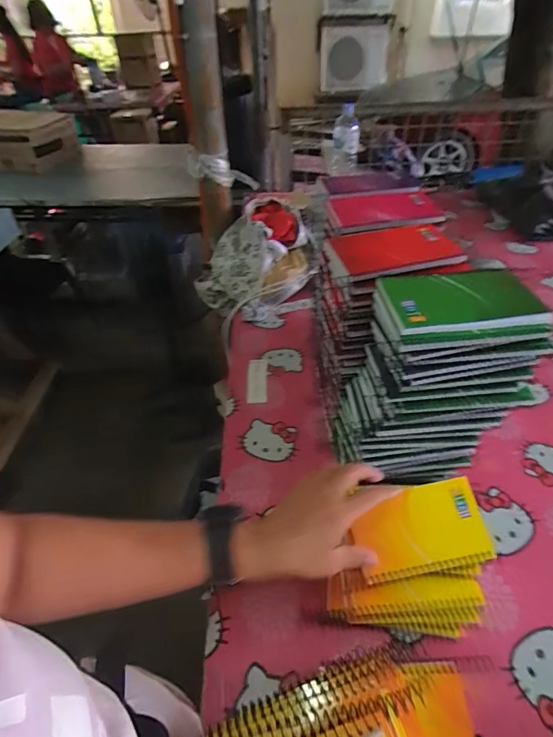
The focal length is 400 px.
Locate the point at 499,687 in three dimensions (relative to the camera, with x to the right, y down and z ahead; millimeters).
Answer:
(212, 303, 378)

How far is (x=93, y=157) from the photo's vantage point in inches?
84.06

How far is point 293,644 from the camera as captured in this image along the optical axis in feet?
1.33

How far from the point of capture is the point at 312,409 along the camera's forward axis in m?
0.63

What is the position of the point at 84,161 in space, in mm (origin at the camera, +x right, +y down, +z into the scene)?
(-1037, -1118, 2152)

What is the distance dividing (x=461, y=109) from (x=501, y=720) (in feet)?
5.06

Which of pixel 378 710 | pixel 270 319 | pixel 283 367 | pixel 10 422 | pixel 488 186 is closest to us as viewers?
pixel 378 710

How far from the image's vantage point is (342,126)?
1.17 metres

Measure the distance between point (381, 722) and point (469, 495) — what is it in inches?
9.39

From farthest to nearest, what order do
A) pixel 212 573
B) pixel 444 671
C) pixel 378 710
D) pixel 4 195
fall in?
pixel 4 195 > pixel 444 671 > pixel 212 573 > pixel 378 710

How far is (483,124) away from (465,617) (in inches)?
56.99

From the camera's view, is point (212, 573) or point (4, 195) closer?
point (212, 573)

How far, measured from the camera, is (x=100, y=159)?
6.830 ft

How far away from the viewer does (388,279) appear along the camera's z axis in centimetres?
38.4

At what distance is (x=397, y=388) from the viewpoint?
0.37 metres

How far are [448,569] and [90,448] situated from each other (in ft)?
5.36

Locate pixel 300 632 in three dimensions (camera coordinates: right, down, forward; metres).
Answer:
(0.025, 0.275, 0.414)

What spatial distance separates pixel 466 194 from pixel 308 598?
1.33 metres

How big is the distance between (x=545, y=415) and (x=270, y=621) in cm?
50.3

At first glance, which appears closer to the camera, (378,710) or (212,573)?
(378,710)

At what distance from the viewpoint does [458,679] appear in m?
0.38

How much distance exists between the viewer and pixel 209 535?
33.5 centimetres

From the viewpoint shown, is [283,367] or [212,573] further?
[283,367]
